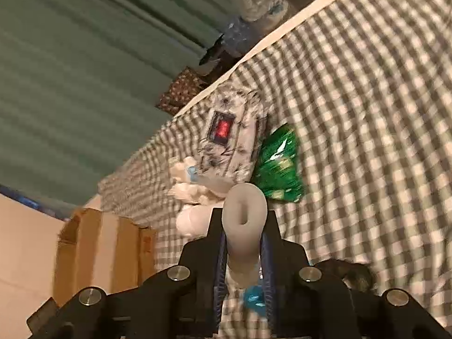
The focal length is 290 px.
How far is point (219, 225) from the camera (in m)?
0.106
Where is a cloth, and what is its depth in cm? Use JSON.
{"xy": [449, 98], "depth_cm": 20.2}
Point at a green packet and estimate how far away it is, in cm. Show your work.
Position in the image: (275, 174)
Endpoints: (270, 135), (279, 199)
Span in pixels = √((279 - 270)² + (199 - 135)²) = 65 px
Real span ≈ 7.4 cm
Distance from the camera = focal length × real span / span in pixels = 290 × 7.4 / 65 = 33.0 cm
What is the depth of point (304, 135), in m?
0.325
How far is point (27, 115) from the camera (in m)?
1.089
